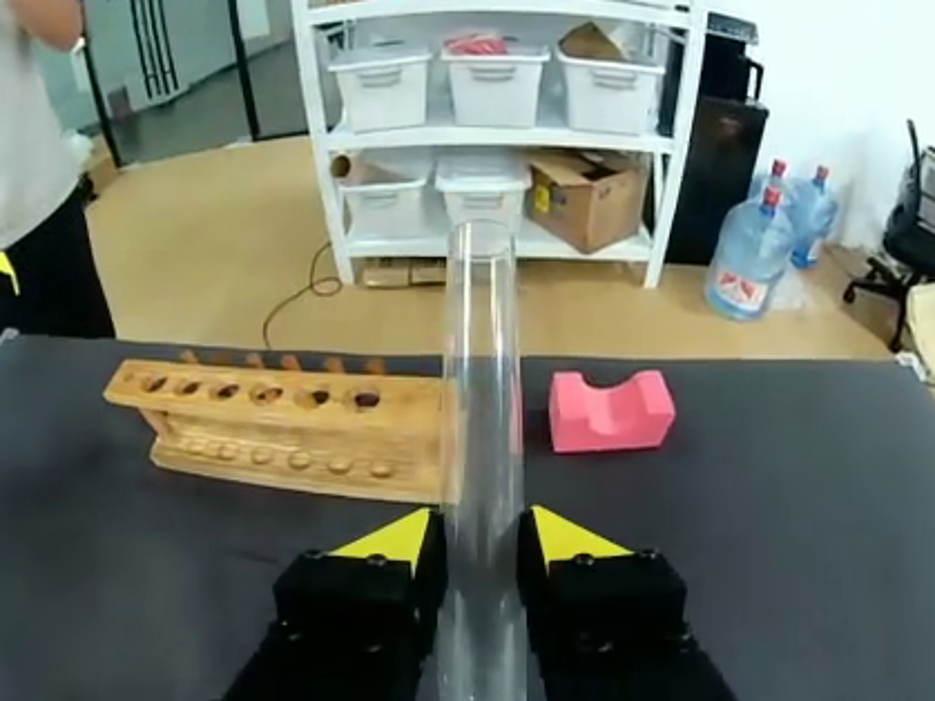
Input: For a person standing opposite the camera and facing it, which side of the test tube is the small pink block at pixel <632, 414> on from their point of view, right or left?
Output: Left.
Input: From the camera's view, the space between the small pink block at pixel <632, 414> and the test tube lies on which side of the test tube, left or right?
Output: Right.
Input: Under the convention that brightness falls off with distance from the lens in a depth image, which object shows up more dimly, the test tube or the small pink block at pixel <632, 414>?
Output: The small pink block.
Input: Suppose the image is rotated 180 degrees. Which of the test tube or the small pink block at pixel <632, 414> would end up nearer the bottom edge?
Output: The small pink block.
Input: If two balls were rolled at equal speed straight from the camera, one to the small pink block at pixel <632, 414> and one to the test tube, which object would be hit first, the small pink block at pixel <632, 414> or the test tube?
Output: The test tube.
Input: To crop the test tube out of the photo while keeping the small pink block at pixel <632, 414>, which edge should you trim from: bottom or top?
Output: Bottom.
